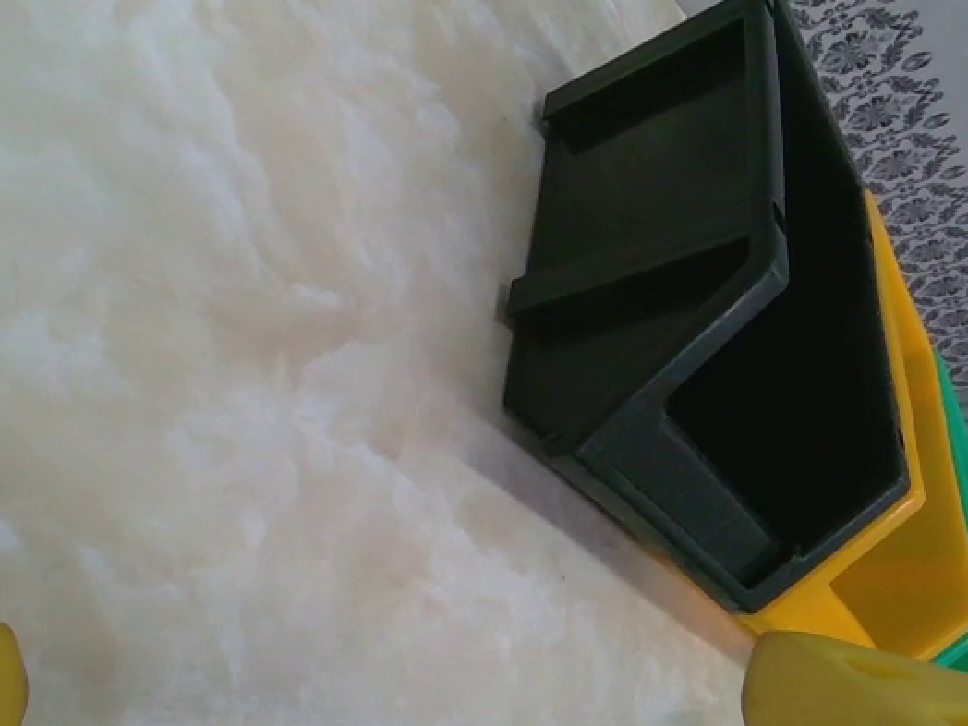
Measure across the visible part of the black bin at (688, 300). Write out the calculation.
Real size ≈ 18.5 cm
Edge pixels: (645, 45), (732, 607)
Apparent size = √((732 − 645)² + (607 − 45)²) = 569 px
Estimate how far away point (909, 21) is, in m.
0.429
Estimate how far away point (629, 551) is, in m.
0.252
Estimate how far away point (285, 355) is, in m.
0.157
